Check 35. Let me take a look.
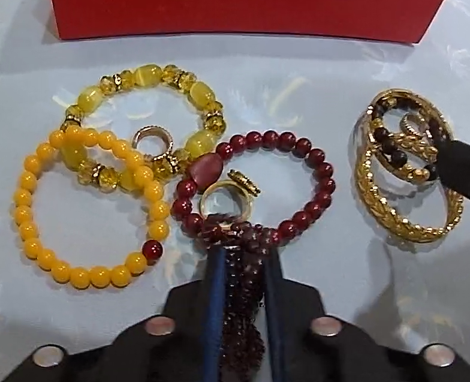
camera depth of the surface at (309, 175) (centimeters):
16.0
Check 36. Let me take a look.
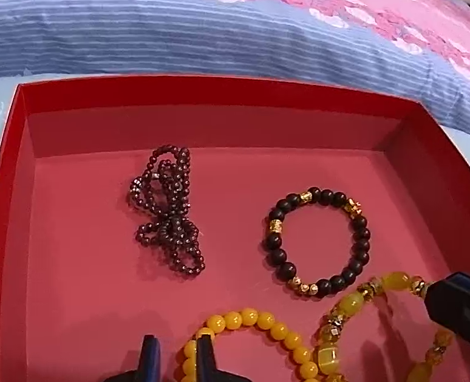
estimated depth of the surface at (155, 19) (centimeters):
26.6
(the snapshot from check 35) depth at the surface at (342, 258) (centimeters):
14.3
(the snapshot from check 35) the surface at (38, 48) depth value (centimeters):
17.1
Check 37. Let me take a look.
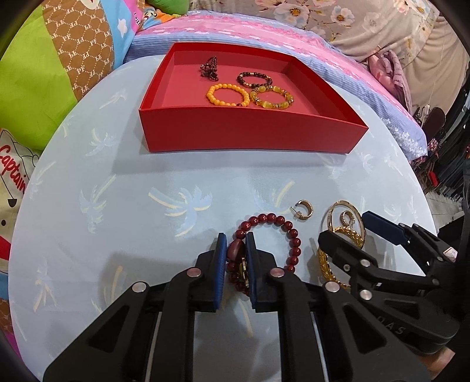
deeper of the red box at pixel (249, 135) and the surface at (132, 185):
red box at pixel (249, 135)
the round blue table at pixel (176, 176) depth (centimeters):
14.7
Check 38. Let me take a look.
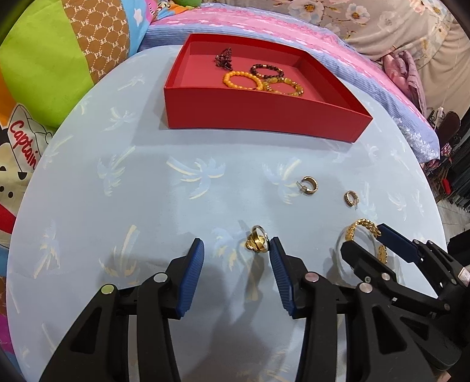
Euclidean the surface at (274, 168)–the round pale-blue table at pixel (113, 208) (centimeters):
14.4
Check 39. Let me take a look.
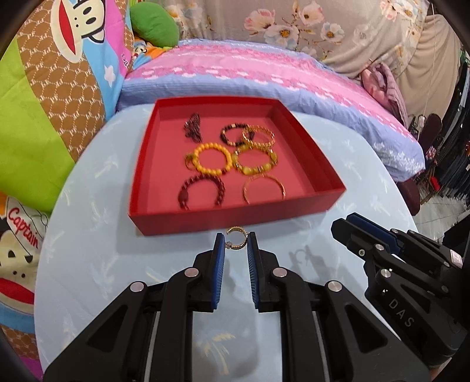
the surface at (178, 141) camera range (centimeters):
27.9
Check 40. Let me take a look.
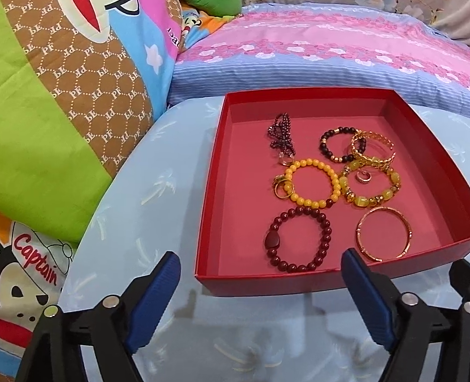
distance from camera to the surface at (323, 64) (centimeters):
35.8
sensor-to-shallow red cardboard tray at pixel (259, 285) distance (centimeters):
14.7
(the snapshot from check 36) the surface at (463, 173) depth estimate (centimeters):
19.4
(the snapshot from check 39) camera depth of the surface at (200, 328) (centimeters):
13.2
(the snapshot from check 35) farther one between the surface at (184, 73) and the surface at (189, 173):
surface at (184, 73)
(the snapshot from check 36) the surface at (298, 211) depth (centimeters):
19.7
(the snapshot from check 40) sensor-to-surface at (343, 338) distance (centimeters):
13.7
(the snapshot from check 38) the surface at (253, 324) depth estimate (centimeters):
10.4
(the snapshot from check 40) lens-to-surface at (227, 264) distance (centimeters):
19.5
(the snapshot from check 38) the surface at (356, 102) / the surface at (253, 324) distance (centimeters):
28.0
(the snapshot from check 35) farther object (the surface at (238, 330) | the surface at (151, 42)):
surface at (151, 42)
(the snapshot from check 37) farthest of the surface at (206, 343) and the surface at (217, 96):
surface at (217, 96)
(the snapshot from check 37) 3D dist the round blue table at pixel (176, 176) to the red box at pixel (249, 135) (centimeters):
7.3
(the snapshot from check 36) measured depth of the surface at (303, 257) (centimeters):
17.8
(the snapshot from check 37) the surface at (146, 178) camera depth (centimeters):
14.1
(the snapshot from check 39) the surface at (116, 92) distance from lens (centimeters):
33.1
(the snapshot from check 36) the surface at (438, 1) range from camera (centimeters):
75.0
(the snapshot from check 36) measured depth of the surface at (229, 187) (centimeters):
19.5
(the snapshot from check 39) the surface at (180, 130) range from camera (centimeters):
29.7
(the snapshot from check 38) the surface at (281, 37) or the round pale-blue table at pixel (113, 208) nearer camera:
round pale-blue table at pixel (113, 208)
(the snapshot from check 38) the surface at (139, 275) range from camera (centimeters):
10.7
